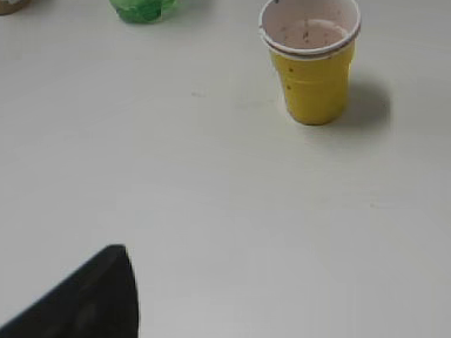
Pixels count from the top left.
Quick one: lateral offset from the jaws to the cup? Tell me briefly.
Maybe 12 mm to the right.
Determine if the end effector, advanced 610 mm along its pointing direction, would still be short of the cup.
No.
